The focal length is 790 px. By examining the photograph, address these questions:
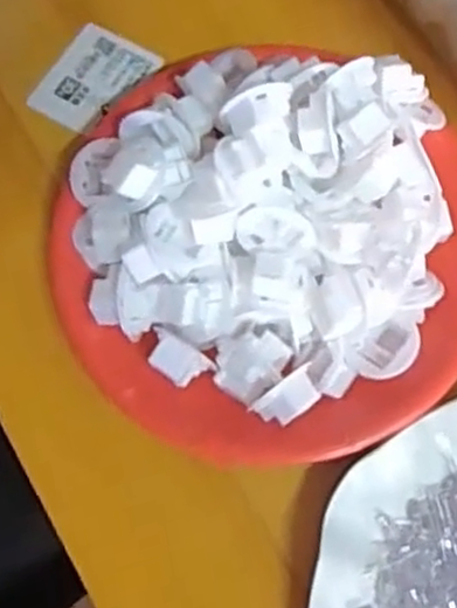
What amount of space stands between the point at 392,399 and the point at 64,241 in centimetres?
15.9

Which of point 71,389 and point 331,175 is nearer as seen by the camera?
point 331,175

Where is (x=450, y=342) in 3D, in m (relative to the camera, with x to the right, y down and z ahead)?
(0.096, 0.016, 0.340)

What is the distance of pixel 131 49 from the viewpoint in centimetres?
41.5

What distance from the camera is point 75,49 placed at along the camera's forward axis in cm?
41.4

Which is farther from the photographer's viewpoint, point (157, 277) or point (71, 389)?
point (71, 389)

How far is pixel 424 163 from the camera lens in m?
0.339

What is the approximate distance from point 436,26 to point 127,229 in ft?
0.615

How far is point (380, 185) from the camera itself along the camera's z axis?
13.31 inches

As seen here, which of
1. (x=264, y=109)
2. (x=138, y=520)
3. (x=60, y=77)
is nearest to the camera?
(x=264, y=109)

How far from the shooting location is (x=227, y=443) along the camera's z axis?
1.078 ft

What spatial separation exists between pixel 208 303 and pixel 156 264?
2.7 centimetres

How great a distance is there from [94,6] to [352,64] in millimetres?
175

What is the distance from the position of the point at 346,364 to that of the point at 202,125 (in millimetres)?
123

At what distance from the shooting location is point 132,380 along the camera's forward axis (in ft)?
1.121

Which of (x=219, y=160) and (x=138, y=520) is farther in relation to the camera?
(x=138, y=520)

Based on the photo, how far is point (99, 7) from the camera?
432 mm

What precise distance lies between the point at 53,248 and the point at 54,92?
3.95 inches

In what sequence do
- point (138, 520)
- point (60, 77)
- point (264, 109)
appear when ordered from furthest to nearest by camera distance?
point (60, 77)
point (138, 520)
point (264, 109)

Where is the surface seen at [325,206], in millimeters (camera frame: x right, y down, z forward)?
(42, -43, 342)

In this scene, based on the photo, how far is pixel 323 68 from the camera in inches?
13.00

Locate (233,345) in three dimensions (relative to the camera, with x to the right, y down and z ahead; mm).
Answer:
(2, 17, 341)

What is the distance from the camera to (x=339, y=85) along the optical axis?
1.092 ft
